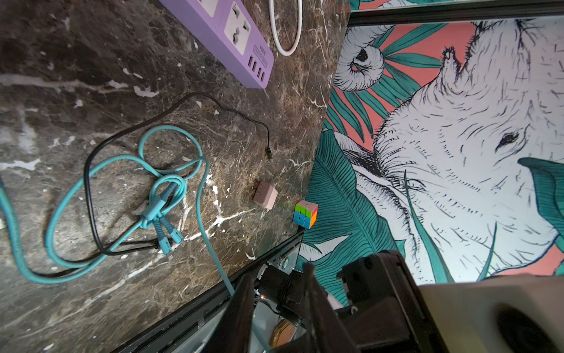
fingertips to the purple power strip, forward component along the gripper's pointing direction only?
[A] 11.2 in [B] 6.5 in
B
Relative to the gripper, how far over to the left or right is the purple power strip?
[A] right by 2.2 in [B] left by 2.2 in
B
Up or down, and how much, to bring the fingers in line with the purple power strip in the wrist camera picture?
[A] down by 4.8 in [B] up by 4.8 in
B
